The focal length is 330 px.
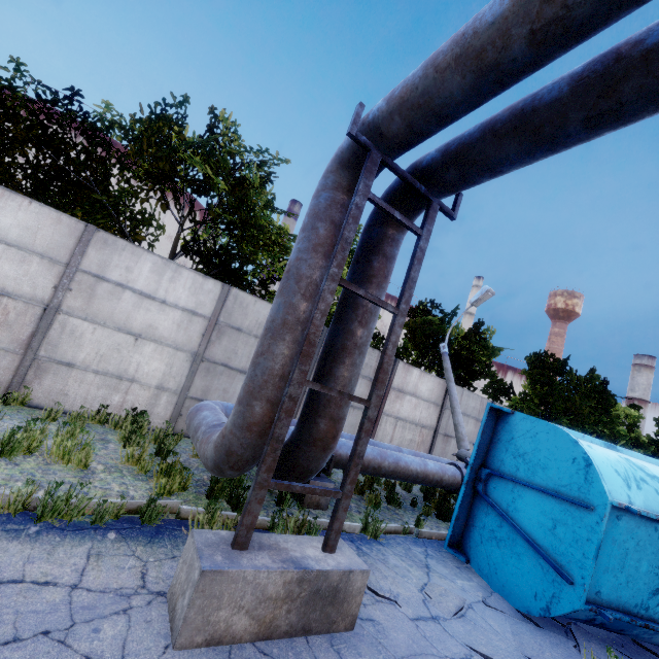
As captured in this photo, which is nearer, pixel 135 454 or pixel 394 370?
pixel 135 454

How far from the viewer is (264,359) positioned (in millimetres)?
3643

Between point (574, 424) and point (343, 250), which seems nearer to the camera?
point (343, 250)

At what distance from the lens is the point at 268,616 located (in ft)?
9.30

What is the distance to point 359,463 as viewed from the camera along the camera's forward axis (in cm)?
359

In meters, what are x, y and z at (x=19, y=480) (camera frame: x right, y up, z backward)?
(-3.71, -1.80, -3.93)

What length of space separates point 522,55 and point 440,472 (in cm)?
773

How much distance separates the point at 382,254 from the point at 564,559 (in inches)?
188

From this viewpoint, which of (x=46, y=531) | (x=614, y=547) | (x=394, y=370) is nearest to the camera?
(x=46, y=531)

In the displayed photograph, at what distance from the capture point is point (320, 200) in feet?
13.0

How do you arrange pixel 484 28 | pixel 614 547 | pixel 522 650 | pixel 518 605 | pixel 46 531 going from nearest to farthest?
1. pixel 484 28
2. pixel 46 531
3. pixel 522 650
4. pixel 614 547
5. pixel 518 605

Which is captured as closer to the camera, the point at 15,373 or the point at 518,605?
the point at 518,605

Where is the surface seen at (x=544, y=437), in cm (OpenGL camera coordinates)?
(345, -173, -530)

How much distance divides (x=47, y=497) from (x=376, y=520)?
459 cm

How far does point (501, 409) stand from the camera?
607 cm

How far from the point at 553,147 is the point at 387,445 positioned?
23.4 ft

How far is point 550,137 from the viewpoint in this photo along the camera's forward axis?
9.24ft

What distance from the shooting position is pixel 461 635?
383cm

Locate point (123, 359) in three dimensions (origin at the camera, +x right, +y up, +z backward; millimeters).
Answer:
(-4440, -653, -7086)

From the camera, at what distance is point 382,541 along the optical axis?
18.7 feet

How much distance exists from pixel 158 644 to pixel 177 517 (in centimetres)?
188

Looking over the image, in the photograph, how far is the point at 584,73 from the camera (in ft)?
8.22

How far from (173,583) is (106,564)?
2.41ft
